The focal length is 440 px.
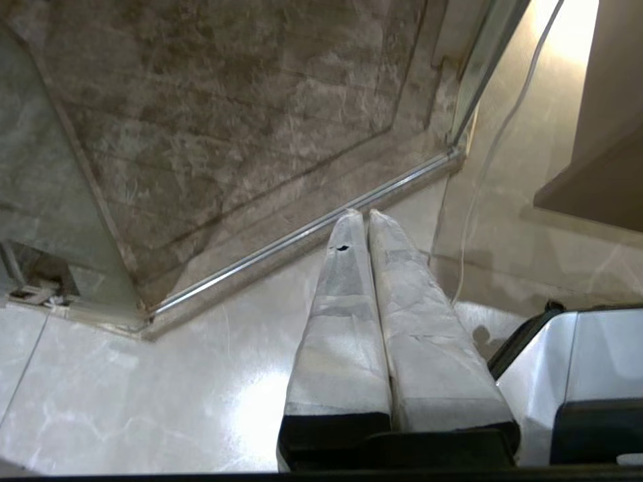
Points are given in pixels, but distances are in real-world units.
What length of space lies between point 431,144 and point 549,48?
30.1cm

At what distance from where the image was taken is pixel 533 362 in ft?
1.31

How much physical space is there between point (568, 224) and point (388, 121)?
1.076 ft

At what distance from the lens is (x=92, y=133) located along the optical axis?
0.74 metres

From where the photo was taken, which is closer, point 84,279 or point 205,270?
point 84,279

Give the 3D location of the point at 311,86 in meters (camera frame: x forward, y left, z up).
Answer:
(0.739, 0.018, 0.261)

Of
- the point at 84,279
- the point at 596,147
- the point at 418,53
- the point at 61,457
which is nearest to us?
the point at 596,147

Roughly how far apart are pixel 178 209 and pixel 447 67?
501 millimetres

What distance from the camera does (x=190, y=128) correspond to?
2.384 ft

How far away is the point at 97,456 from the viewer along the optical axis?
0.61 metres

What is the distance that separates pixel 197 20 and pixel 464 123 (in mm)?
515

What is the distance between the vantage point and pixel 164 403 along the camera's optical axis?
24.61 inches

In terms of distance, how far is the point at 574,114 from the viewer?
2.374 ft

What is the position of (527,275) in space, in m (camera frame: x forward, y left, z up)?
(0.658, -0.313, -0.053)

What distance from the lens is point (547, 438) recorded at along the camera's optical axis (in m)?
0.38

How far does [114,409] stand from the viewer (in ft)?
2.06

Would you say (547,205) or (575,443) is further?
(547,205)

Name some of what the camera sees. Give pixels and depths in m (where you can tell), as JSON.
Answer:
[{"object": "shower threshold rail", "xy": [300, 235], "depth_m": 0.650}, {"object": "white cable", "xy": [485, 167]}]
